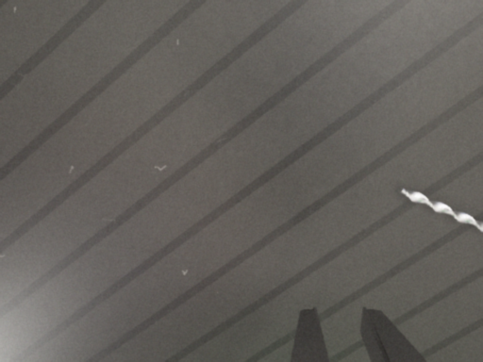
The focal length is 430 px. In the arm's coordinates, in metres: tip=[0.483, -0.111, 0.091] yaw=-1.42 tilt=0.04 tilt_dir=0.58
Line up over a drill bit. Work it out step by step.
Drill bit: at (441, 207)
Where the gripper would land: (318, 254)
Offset right in the image: about 0.039 m
Offset up in the image: about 0.018 m
Image right, in the arm's axes = (cos(yaw), sin(yaw)) = (cos(-1.42), sin(-1.42)) = (0.150, -0.989)
Image up, in the arm's axes = (-sin(yaw), cos(yaw)) = (0.989, 0.150)
Move = offset right * image right + offset up * image up = 0.039 * (0.150, -0.989) + 0.018 * (0.989, 0.150) = (0.024, -0.036) m
New position = tip + move = (0.483, -0.111) + (0.024, -0.036) = (0.507, -0.147) m
Distance to move = sqrt(0.024^2 + (-0.036)^2) = 0.043 m
Lined up already (within 0.02 m)? 0.043 >= 0.02, so no
